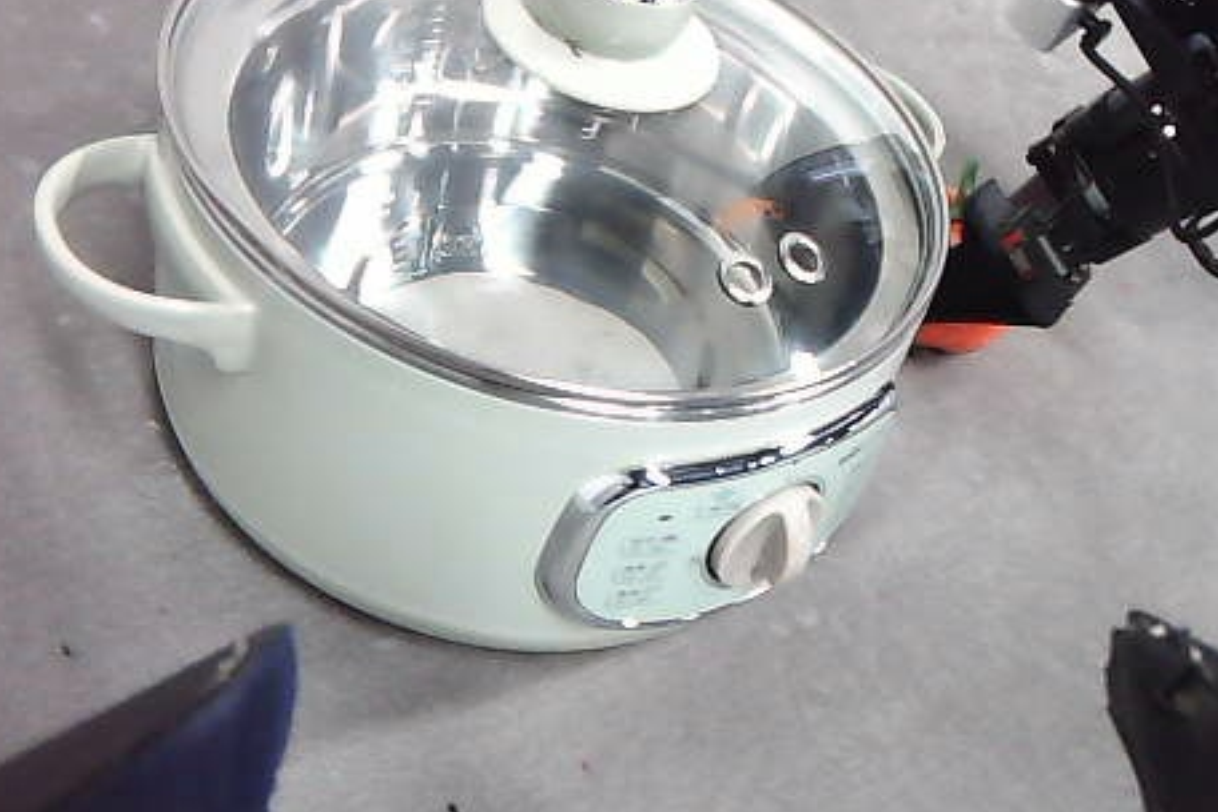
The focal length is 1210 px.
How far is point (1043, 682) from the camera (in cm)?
46.3
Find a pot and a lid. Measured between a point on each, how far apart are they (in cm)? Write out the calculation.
Pot: pixel (548, 244), depth ≈ 49.6 cm
Lid: pixel (685, 225), depth ≈ 47.0 cm
Gap across the image ≈ 5.6 cm
Depth gap = 49.6 − 47.0 = 2.6 cm
Distance = √(gap across the image² + depth gap²) = √(5.6² + 2.6²) = 6.2 cm
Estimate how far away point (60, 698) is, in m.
0.355
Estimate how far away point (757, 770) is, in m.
0.404
